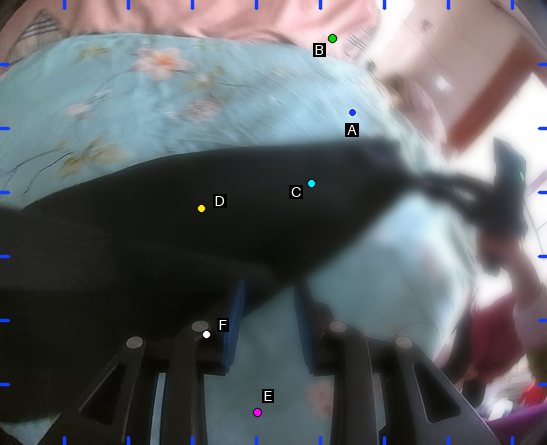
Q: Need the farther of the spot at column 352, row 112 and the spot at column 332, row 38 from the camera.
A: spot at column 332, row 38
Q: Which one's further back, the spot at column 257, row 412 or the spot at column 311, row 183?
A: spot at column 311, row 183
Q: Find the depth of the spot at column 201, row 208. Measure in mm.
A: 182
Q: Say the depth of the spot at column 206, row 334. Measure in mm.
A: 70
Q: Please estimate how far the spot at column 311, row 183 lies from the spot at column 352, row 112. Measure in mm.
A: 257
